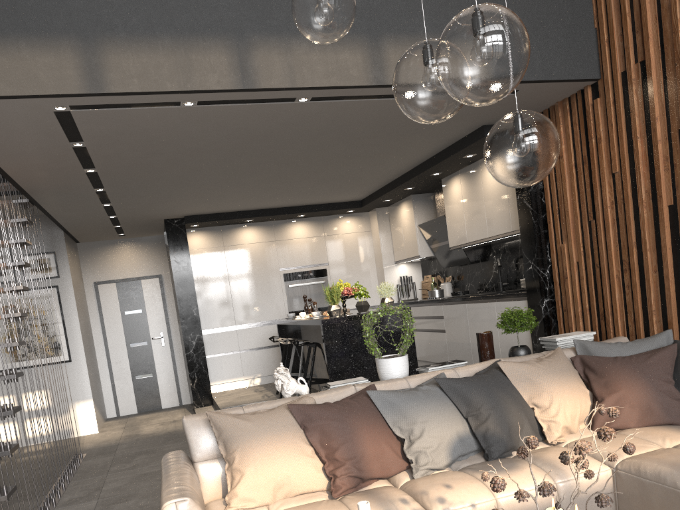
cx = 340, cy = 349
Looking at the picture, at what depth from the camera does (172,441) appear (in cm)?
645

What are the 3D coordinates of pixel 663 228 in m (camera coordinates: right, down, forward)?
(2.16, -0.81, 3.88)

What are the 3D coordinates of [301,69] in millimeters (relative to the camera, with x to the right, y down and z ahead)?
(-236, -1730, 3588)

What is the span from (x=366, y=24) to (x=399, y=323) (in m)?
2.63

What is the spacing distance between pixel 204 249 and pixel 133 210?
147 cm

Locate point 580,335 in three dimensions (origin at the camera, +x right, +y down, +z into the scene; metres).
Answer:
(1.68, -0.10, 4.06)

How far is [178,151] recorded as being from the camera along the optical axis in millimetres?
4613

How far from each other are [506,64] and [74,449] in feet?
20.0

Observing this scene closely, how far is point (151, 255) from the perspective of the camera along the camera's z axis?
888 centimetres

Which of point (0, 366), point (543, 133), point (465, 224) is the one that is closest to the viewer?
point (543, 133)

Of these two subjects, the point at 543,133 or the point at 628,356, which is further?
the point at 628,356

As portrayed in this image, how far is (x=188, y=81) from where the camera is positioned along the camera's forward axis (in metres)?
3.40

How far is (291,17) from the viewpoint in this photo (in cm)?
355

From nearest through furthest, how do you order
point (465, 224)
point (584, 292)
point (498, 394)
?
1. point (498, 394)
2. point (584, 292)
3. point (465, 224)

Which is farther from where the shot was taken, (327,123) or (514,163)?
(327,123)

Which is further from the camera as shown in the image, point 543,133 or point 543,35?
point 543,35

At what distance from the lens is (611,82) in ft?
13.6

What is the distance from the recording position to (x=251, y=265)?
8.26m

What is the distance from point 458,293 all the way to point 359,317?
2.21 m

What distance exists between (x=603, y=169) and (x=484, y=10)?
3.36m

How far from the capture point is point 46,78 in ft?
10.4

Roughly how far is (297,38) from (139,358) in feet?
20.8

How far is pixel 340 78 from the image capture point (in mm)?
3661
